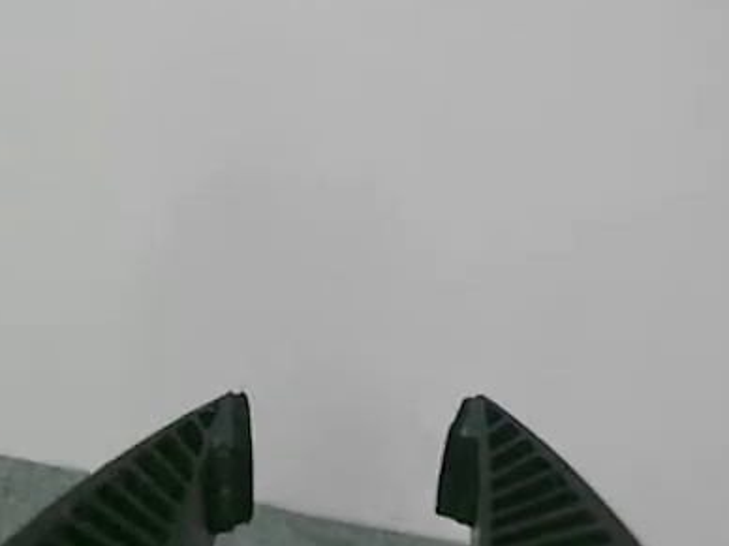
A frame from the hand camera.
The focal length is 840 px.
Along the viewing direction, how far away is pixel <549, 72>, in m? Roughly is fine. 0.47 m
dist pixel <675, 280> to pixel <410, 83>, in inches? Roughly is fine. 8 in
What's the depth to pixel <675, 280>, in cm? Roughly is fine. 53 cm
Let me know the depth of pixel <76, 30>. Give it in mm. 427 mm
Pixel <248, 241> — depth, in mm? 486 mm
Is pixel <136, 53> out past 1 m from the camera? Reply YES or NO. NO
